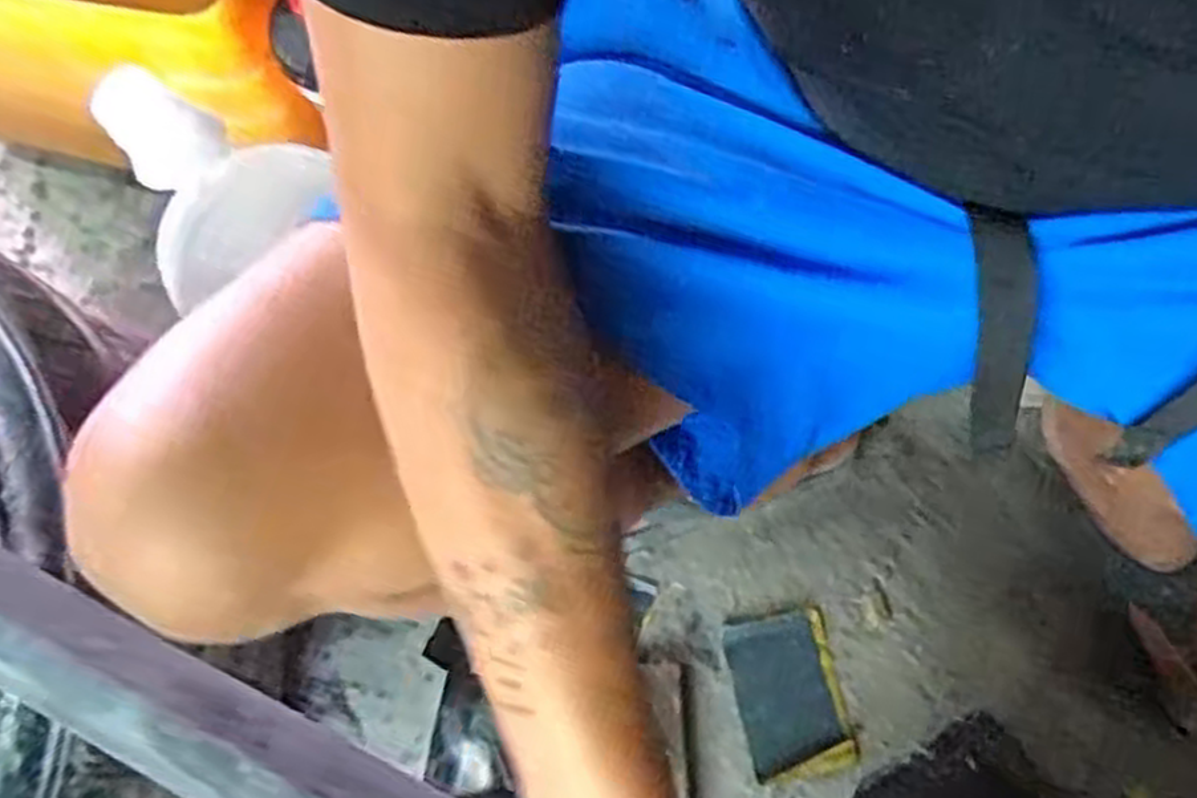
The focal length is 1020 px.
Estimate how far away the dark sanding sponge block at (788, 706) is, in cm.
73.3
